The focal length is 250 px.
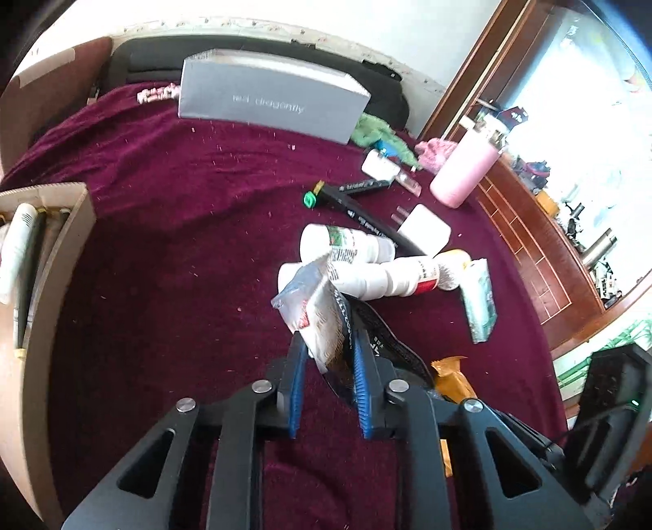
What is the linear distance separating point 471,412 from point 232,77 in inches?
15.94

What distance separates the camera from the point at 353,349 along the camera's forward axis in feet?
0.346

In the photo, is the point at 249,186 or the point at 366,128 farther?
the point at 366,128

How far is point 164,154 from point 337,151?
0.806ft

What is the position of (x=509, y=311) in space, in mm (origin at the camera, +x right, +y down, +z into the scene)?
(257, 50, 282)

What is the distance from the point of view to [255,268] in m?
0.182

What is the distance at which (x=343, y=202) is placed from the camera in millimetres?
236

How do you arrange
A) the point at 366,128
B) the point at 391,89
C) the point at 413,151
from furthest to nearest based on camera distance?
the point at 391,89 > the point at 413,151 > the point at 366,128

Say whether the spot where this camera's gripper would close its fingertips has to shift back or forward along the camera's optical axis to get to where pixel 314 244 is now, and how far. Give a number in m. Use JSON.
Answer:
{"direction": "forward", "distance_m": 0.052}

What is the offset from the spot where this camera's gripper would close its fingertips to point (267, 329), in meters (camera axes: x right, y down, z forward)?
(-0.039, 0.001, 0.029)

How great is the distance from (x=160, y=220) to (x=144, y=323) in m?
0.092

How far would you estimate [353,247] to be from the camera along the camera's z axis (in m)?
0.192

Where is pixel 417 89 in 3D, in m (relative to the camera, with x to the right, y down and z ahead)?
(0.606, -1.242, 1.246)

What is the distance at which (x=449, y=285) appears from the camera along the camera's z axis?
0.770ft

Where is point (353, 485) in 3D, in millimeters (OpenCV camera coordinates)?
(16, 130, 114)

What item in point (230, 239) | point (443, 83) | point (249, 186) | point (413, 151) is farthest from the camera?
point (443, 83)

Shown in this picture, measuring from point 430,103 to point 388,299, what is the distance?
5.834 ft

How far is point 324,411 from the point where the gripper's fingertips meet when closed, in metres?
0.051

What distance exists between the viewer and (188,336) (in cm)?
13.5

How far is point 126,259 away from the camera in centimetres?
14.3

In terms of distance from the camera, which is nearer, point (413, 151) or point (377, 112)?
point (413, 151)

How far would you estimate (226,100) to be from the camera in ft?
0.898

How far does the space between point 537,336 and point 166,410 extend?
455 millimetres

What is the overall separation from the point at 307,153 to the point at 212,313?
0.256 m

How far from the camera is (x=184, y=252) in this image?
0.546 feet

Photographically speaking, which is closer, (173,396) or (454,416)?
(454,416)

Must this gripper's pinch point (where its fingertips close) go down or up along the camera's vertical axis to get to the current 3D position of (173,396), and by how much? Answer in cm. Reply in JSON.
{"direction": "down", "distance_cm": 3.4}
